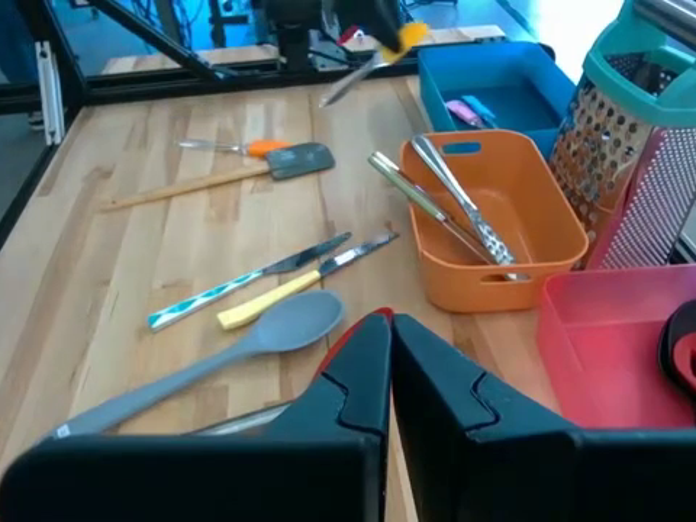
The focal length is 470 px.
The spot at [328, 112] is at a depth of 28.4 inches.
Along the camera's viewing axis, the spot at [13, 453] is 14.7 inches out.
The range from the camera to the spot at [318, 129] is 27.2 inches.
From the camera's viewpoint, the closer of the spot at [467, 128] and the spot at [184, 377] is the spot at [184, 377].
Measured from the camera, the farther of the spot at [415, 311] and the spot at [89, 41] is the spot at [89, 41].
The spot at [184, 377] and the spot at [89, 41] are 43.7 inches apart.
